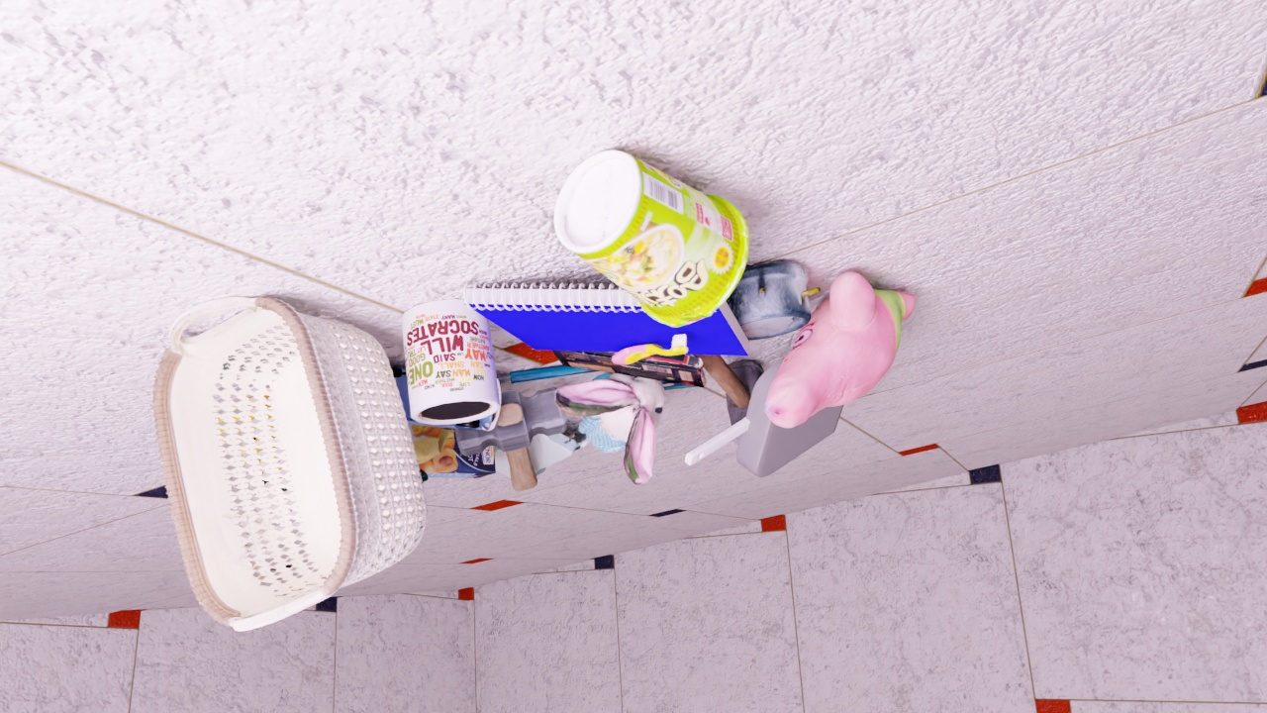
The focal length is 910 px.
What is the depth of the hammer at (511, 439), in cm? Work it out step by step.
Opposite edges: (459, 450), (555, 389)
Actual size across the line of sight ≈ 13.8 cm
Size in pixels = √((555 - 459)² + (450 - 389)²) = 114 px
Depth = focal length × actual size / size in pixels = 910 × 13.8 / 114 = 110.2 cm
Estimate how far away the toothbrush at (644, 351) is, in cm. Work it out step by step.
Opposite edges: (610, 357), (687, 344)
Actual size across the line of sight ≈ 6.9 cm
Size in pixels = √((687 - 610)² + (357 - 344)²) = 78 px
Depth = focal length × actual size / size in pixels = 910 × 6.9 / 78 = 80.5 cm
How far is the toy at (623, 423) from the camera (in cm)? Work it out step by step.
Opposite edges: (635, 378), (635, 484)
Actual size across the line of sight ≈ 11.6 cm
Size in pixels = 484 - 378 = 106 px
Depth = focal length × actual size / size in pixels = 910 × 11.6 / 106 = 99.6 cm
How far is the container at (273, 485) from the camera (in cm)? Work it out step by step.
Opposite edges: (273, 297), (273, 624)
Actual size across the line of sight ≈ 26.4 cm
Size in pixels = 624 - 297 = 327 px
Depth = focal length × actual size / size in pixels = 910 × 26.4 / 327 = 73.5 cm
